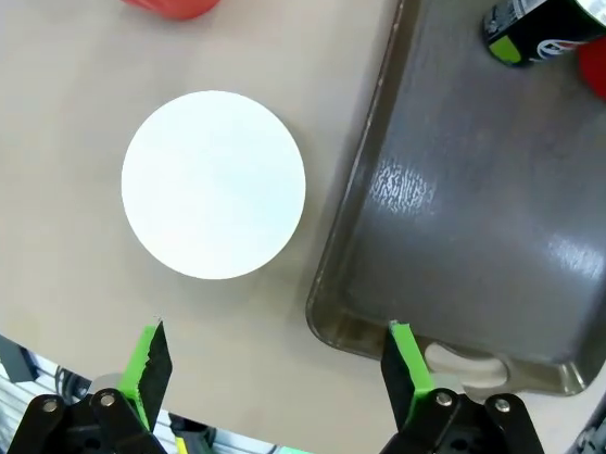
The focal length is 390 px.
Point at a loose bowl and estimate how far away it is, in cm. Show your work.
Location: (213, 185)
Endpoints: (147, 118), (280, 251)
Apparent span = √((280 − 147)² + (251 − 118)²) = 188 px
True span ≈ 11.3 cm
Distance from the camera = focal length × true span ÷ apparent span = 390 × 11.3 ÷ 188 = 23.4 cm
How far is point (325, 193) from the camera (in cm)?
27.2
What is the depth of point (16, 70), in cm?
27.4
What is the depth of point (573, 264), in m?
0.26
